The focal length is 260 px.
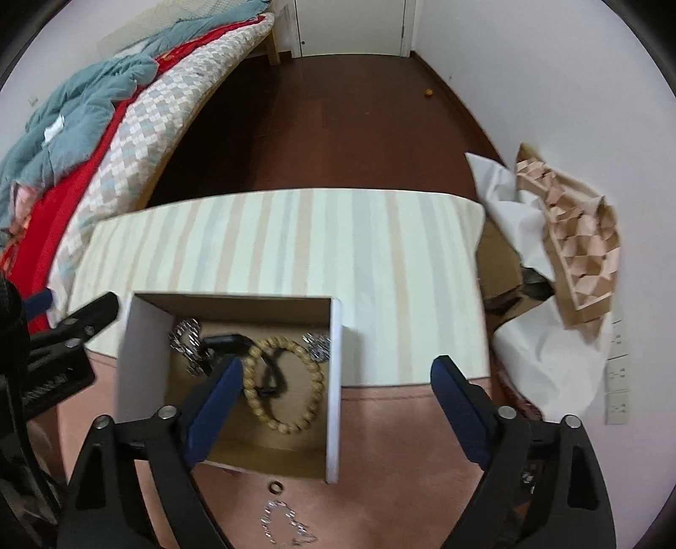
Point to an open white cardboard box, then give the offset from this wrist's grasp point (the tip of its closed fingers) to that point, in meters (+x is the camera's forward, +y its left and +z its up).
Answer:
(333, 379), offset (0.019, 0.002, -0.018)

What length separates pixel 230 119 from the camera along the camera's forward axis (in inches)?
43.29

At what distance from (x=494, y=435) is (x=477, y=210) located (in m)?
0.348

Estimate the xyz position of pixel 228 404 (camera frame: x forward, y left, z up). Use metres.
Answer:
(0.089, 0.042, -0.046)

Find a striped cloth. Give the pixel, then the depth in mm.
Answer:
(295, 244), 266 mm

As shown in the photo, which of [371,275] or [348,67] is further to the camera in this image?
[348,67]

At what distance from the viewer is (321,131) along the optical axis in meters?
1.005

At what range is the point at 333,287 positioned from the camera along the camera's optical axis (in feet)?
0.811

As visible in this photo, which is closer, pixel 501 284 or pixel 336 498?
pixel 336 498

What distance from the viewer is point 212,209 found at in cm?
29.0

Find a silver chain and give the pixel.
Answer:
(283, 524)

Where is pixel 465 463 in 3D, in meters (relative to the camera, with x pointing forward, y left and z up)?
(0.179, -0.120, -0.165)

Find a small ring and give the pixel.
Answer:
(276, 487)

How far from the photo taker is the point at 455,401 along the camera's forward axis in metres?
0.082

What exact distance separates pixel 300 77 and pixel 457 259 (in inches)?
66.97

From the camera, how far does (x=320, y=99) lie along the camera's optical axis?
3.702 feet

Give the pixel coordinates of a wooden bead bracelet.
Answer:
(283, 381)

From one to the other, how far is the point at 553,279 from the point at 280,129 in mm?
1199

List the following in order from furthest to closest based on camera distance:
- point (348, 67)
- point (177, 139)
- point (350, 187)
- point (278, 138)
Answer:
point (348, 67), point (278, 138), point (350, 187), point (177, 139)

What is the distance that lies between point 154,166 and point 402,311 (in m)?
0.551

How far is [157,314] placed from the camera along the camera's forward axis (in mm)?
206

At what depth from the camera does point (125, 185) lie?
1.136 ft
